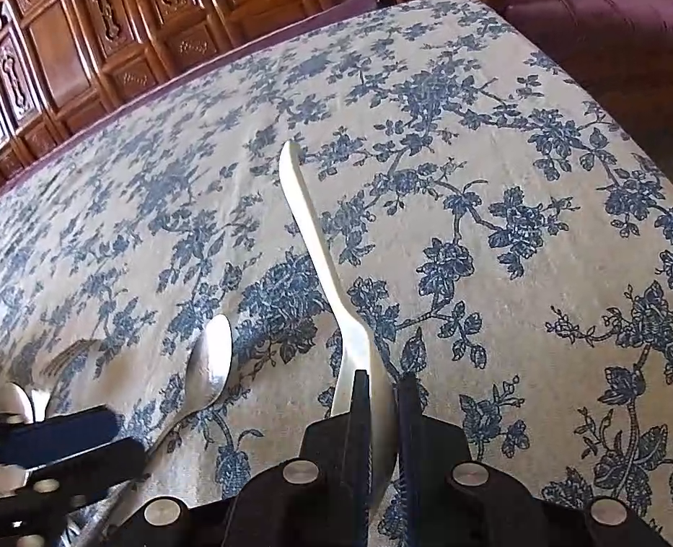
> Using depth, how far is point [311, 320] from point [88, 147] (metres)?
0.569
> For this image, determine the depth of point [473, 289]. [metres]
0.176
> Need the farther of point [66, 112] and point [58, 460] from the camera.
point [66, 112]
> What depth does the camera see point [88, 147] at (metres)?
0.579
